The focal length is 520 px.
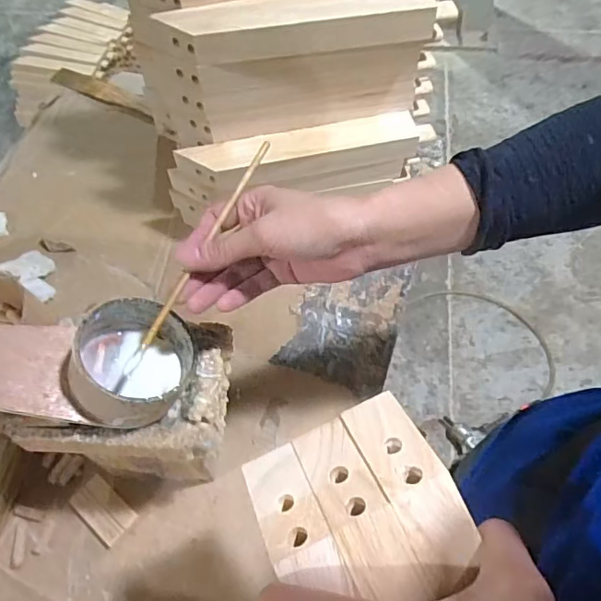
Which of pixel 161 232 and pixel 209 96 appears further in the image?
pixel 161 232

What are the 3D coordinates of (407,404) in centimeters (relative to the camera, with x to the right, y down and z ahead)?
(28.7, 27.9, 140.2)

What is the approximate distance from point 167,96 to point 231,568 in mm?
487

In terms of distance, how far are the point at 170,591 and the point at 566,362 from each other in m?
1.334

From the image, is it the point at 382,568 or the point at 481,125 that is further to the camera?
the point at 481,125

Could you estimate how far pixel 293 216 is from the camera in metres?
0.331

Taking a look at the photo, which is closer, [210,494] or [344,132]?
[210,494]

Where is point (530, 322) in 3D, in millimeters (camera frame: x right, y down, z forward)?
(666, 64, 1538)

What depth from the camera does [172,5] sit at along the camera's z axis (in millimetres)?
554

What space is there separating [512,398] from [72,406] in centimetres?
129.6

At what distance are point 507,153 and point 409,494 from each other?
222 millimetres

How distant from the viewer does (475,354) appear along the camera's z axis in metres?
1.489

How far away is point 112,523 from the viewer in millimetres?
479

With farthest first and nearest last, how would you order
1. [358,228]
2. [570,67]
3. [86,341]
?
1. [570,67]
2. [86,341]
3. [358,228]

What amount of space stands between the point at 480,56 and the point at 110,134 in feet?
6.248

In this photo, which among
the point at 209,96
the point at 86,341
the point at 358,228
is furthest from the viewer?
the point at 209,96

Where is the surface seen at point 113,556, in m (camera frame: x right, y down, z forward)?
(-0.174, 0.238, 0.471)

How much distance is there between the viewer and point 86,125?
2.648ft

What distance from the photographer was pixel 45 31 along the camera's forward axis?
183.3 centimetres

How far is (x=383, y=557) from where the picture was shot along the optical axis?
0.232 metres

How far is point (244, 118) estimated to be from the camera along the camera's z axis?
1.892 feet

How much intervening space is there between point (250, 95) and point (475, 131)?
1.675 m

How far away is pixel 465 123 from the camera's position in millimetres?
2034
